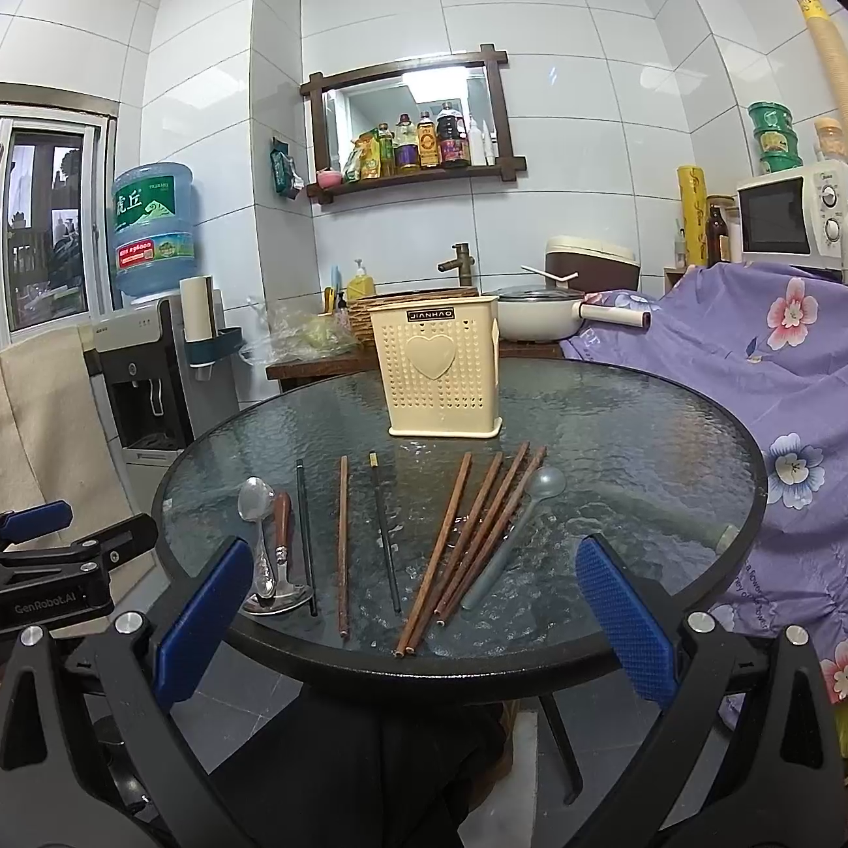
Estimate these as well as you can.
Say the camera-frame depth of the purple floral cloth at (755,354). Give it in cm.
~61.3 cm
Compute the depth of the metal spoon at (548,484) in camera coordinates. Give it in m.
~0.323 m
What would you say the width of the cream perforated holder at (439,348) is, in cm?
~13.4 cm
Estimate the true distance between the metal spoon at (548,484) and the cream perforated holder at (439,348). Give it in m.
~0.192 m
